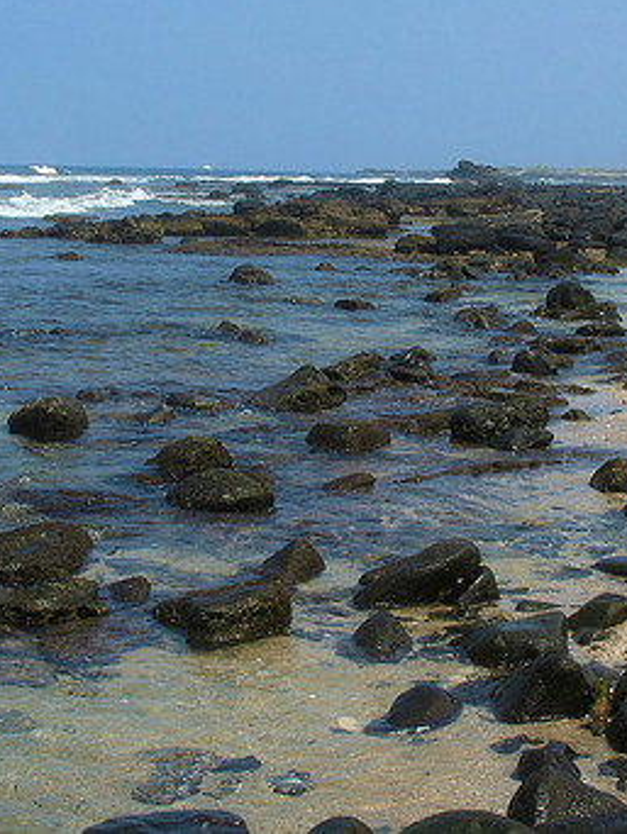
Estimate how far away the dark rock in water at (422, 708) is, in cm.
498.4
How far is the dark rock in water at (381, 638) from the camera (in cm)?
585.9
